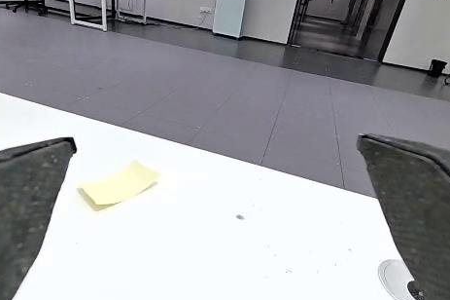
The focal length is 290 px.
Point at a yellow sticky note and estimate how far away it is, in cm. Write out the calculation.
Location: (108, 191)
Opposite edges: (90, 197), (153, 170)
Span in the image = sqrt((153 - 90)^2 + (197 - 170)^2) = 69 px
True span: about 9.0 cm
Distance = focal length * true span / span in the image = 290 * 9.0 / 69 = 37.8 cm
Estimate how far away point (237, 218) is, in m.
0.372
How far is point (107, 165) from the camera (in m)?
0.433
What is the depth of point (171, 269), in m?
0.294
